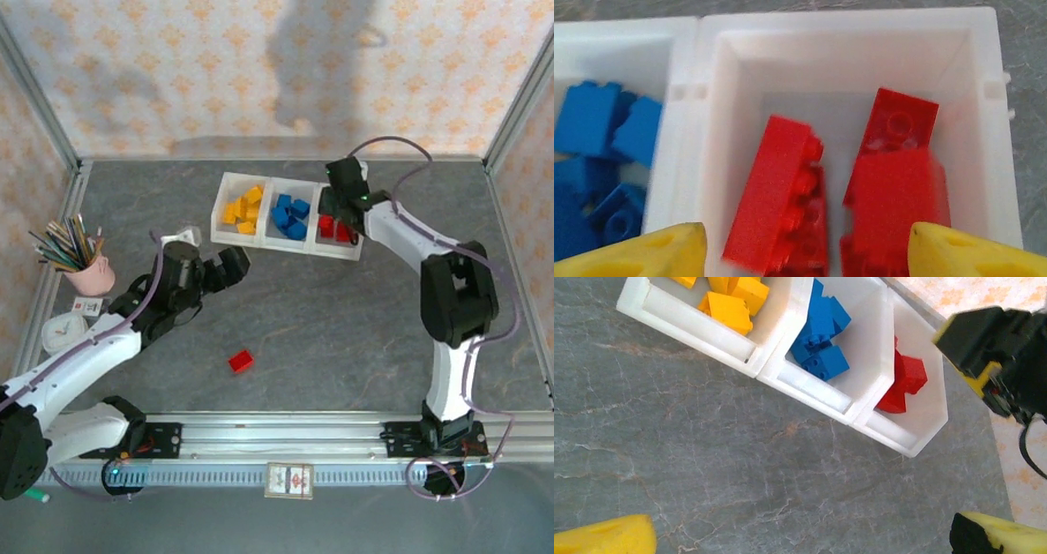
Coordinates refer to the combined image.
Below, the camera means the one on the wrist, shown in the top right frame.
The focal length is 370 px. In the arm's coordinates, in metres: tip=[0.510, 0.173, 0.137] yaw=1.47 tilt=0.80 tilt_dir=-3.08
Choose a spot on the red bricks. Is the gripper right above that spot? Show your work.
Red bricks: pixel (894, 200)
Going straight down, the gripper lands at: (839, 235)
Gap right in the picture: about 0.025 m
Gap up in the picture: about 0.014 m
Picture right, in the arm's axes = (cos(yaw), sin(yaw)) = (cos(1.47), sin(1.47)) = (0.101, 0.995)
Picture up, in the arm's axes = (-sin(yaw), cos(yaw)) = (-0.995, 0.101)
Move = gap right * picture right + gap up * picture up = 0.025 * (0.101, 0.995) + 0.014 * (-0.995, 0.101) = (-0.011, 0.026) m
Target = tip + move = (0.510, 0.173) + (-0.011, 0.026) = (0.499, 0.199) m
Length of the move = sqrt((-0.011)^2 + 0.026^2) = 0.028 m
Lined up (within 0.02 m)? 0.028 >= 0.02, so no
